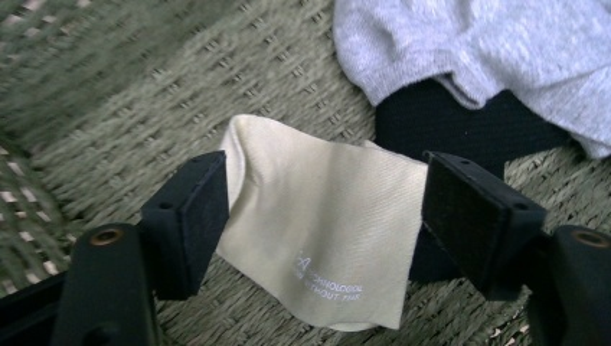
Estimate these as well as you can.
### When you look at this picture and think about how far things are from the camera, which would you say is nearer, the spot at pixel 254,69 or the spot at pixel 343,201? Tell me briefly.
The spot at pixel 343,201, it seems.

### distance from camera to the cream cloth at 317,238? [cm] Tell me briefly.
Somewhere near 14.1cm.

### Please estimate how far the cream cloth at 317,238 lies from the spot at pixel 175,95. [cm] Tell me briefly.
Looks like 9.9cm.

### What's the as-the-crow-flies distance from the spot at pixel 545,29 to the spot at pixel 254,69? [cm] Tell me briefly.
The distance is about 13.7cm.

### Find the depth of the spot at pixel 175,95. [cm] Tell me briefly.
I'd estimate 15.6cm.

### If you stretched a string from the spot at pixel 65,139 straight to the spot at pixel 469,103, how long would it be? [cm] Tell me briefly.
approx 19.4cm

### What's the range from the camera to the spot at pixel 545,29? [cm] Tell me briefly.
Maybe 14.1cm.

### Distance from the spot at pixel 585,98 to the spot at pixel 343,201? [cm] Tell me briefly.
They're about 12.3cm apart.

